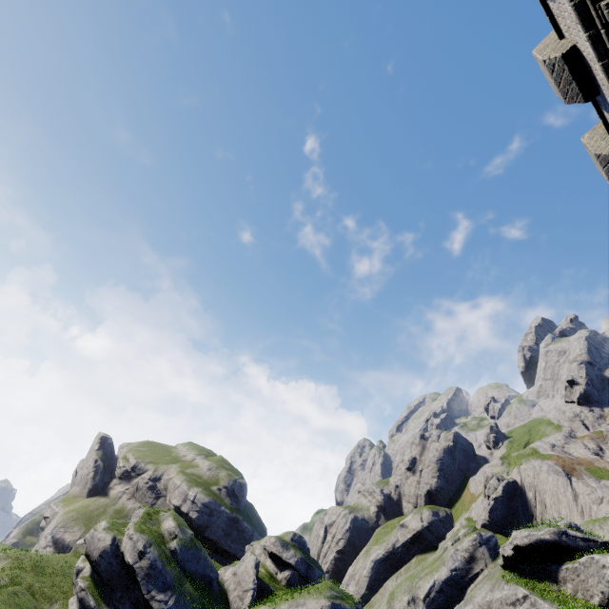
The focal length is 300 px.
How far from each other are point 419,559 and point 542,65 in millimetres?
71991

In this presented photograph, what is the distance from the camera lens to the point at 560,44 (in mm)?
7086

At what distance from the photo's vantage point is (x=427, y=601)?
37.4 metres

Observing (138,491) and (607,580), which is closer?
(607,580)

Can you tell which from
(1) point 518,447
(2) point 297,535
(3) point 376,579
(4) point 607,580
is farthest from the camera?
(1) point 518,447

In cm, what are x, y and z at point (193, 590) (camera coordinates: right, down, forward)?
(-1036, 2672, 2845)

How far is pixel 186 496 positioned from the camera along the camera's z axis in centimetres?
5238

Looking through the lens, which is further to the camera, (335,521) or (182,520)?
(335,521)

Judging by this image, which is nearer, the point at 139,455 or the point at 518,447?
the point at 139,455

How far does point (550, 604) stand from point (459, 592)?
17.3 meters

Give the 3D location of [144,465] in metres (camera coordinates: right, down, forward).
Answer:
(-31.84, 32.03, 60.47)

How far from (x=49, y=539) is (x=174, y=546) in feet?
103

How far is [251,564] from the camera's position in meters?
33.3

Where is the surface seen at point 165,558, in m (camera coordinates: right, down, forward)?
(-13.40, 24.37, 29.27)

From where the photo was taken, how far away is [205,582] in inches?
1195

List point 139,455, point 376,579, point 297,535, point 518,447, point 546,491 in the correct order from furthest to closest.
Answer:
1. point 518,447
2. point 139,455
3. point 376,579
4. point 546,491
5. point 297,535

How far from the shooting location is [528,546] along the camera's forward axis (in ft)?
100

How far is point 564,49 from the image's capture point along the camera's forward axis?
681 cm

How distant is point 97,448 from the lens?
63469mm

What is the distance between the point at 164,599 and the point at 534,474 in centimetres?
5951

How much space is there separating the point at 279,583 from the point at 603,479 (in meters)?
53.0

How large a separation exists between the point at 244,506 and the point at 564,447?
65.7 metres

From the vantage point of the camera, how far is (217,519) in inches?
2010
